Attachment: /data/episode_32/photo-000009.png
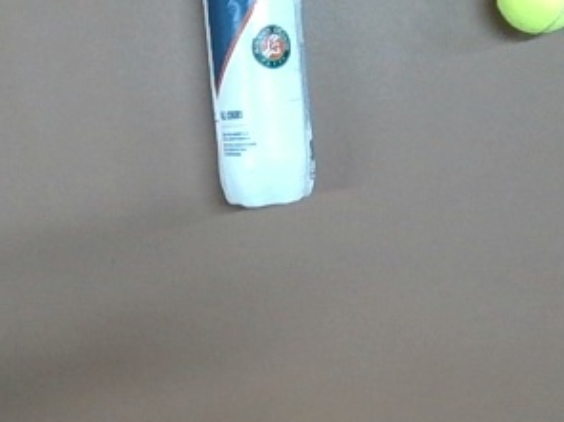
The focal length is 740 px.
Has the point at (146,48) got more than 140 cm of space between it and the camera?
no
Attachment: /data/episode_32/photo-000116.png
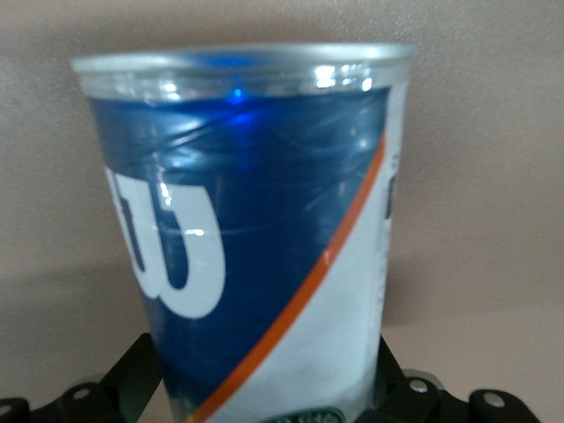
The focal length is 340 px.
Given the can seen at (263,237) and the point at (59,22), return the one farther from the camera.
the point at (59,22)
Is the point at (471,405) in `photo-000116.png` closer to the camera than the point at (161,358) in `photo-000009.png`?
yes
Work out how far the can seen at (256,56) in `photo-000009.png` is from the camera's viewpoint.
54.0 cm
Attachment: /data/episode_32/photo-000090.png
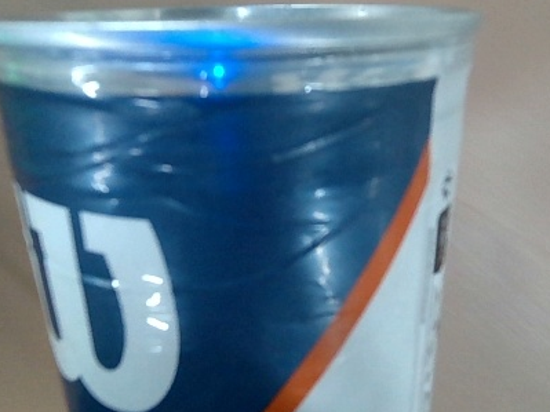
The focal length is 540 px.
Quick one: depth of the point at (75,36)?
11.0 cm
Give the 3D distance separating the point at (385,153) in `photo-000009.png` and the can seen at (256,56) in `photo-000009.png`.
15.3 cm
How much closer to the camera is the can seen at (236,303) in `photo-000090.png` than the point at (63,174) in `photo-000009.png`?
51.0 cm
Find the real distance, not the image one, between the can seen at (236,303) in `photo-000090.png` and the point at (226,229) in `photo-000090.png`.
1.4 cm
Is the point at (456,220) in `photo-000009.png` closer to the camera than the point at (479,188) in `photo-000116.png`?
no
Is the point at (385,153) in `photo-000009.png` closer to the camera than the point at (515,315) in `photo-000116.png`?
no
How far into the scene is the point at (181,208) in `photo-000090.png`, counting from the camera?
9.9 cm
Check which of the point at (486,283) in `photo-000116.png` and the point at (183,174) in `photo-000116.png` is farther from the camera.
the point at (486,283) in `photo-000116.png`
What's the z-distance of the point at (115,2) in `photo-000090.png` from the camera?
27.2 cm
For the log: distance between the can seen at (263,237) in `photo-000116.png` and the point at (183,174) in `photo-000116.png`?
2.4 cm
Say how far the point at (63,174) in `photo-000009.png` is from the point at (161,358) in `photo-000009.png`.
18.1 cm
